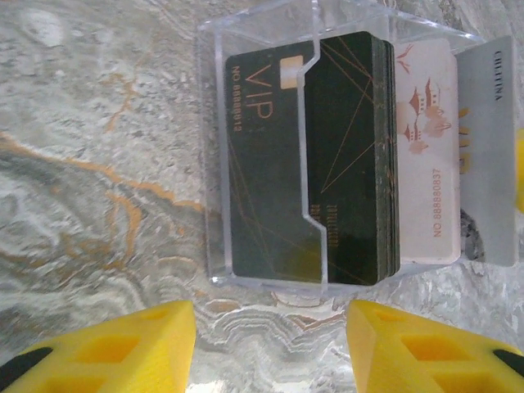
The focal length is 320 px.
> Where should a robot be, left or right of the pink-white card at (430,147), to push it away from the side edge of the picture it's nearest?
right
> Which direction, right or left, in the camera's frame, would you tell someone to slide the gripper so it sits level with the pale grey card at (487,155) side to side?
right
